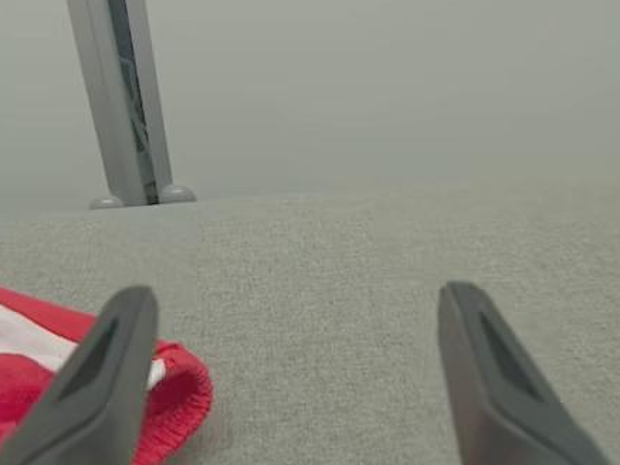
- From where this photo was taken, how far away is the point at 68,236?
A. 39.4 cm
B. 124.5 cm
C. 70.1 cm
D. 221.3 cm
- A
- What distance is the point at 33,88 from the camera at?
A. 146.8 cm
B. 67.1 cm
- B
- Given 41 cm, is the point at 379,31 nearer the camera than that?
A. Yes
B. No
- B
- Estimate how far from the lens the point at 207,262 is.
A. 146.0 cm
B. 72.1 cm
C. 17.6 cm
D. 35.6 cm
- D
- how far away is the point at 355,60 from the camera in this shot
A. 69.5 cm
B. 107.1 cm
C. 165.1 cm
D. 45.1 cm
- A
